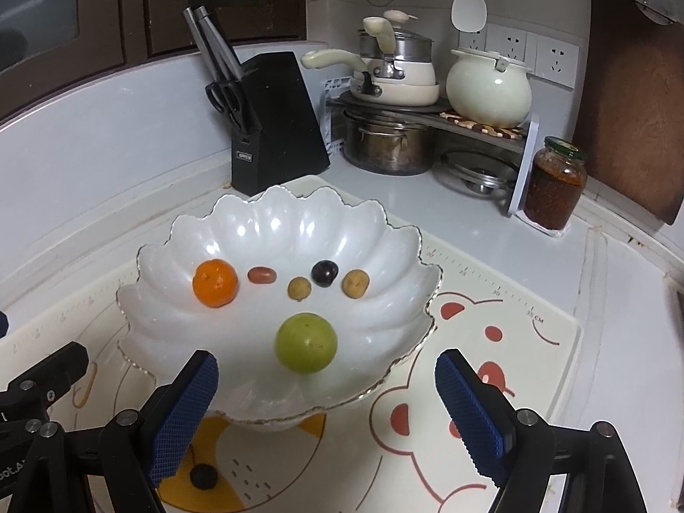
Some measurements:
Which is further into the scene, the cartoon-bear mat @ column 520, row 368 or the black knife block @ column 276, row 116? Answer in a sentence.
When the cartoon-bear mat @ column 520, row 368 and the black knife block @ column 276, row 116 are compared by camera distance, the farther is the black knife block.
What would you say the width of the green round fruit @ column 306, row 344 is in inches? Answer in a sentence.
For the green round fruit @ column 306, row 344, the width is 2.0 inches.
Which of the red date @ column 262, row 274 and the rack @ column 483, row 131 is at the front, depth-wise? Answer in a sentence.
Comparing how far the red date @ column 262, row 274 and the rack @ column 483, row 131 are from the camera, the nearer is the red date.
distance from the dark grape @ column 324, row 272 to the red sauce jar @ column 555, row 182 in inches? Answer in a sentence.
The segment joining the dark grape @ column 324, row 272 and the red sauce jar @ column 555, row 182 has a length of 15.4 inches.
